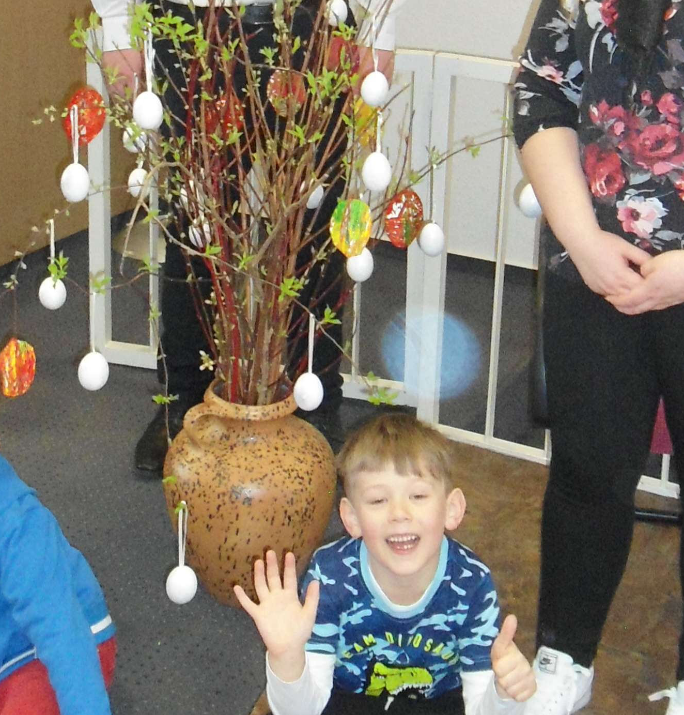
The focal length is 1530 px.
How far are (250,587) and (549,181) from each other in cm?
83

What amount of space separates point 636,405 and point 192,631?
84cm

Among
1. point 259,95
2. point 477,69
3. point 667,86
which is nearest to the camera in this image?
point 667,86

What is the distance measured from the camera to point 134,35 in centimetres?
219

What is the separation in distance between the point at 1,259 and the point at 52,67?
52 cm

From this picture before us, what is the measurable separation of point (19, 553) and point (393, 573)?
19.8 inches

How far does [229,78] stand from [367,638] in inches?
32.1

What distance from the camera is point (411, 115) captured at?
2.85 metres

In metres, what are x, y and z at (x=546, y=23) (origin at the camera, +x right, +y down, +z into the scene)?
(0.27, -0.45, 2.04)

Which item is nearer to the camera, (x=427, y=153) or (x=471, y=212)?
(x=427, y=153)

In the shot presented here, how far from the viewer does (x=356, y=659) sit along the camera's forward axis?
2.01m

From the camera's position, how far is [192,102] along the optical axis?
234 centimetres

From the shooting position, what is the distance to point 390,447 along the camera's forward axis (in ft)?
6.21

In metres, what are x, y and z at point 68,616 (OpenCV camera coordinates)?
(-0.36, 0.34, 2.02)

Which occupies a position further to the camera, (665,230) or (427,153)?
(427,153)

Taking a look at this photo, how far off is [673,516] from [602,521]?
666 mm

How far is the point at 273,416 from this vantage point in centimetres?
242

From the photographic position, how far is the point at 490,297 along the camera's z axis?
407 cm

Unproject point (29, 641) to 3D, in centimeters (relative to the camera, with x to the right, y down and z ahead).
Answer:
(-44, 40, 215)

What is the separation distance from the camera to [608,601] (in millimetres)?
2207

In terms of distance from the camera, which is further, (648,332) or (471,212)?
(471,212)

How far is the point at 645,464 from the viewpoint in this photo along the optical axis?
7.52 ft

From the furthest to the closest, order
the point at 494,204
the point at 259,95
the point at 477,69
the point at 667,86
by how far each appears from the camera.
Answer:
the point at 494,204 → the point at 477,69 → the point at 259,95 → the point at 667,86
